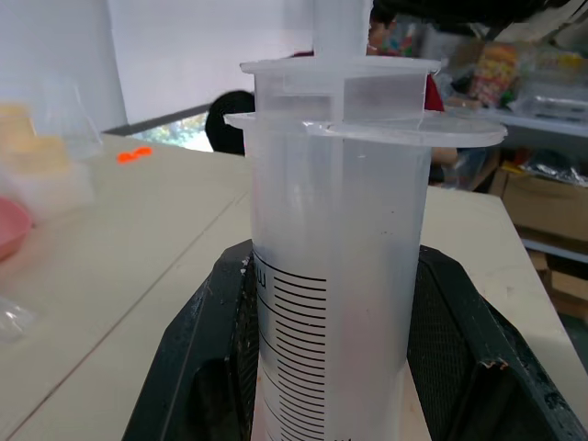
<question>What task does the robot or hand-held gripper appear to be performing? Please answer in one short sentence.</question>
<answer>It appears to be grasping an object above or upon a table.</answer>
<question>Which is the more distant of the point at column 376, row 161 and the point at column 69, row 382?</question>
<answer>the point at column 69, row 382</answer>
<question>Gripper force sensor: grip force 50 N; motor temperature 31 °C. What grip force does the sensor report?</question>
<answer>50 N</answer>
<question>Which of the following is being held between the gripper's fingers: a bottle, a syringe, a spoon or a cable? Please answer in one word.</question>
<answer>Syringe</answer>
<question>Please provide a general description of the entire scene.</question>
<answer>Two dark gripper fingers hold a translucent plastic cylinder with black graduation marks over a pale tabletop. A pink item and a small orange item lie on the left side of the table. Shelves holding boxes and assorted packaged goods are visible in the blurred background on the right.</answer>
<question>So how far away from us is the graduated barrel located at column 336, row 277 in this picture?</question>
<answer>~7.1 cm</answer>
